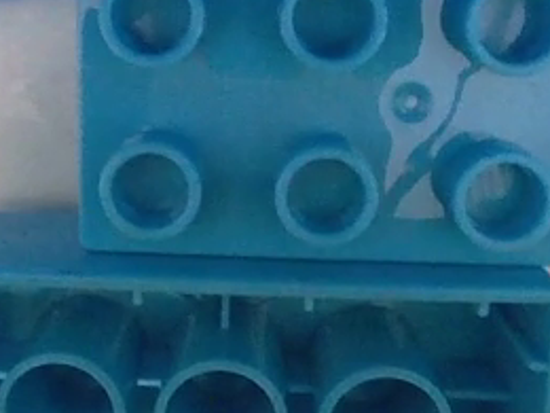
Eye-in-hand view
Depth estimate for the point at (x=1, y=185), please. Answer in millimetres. 99 millimetres
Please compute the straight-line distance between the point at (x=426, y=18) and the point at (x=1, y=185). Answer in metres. 0.054 metres
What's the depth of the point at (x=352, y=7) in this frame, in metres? 0.075 metres
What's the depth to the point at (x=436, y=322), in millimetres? 89 millimetres
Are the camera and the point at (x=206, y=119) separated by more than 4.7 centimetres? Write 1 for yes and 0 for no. 1
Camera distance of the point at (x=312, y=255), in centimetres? 8.2 centimetres
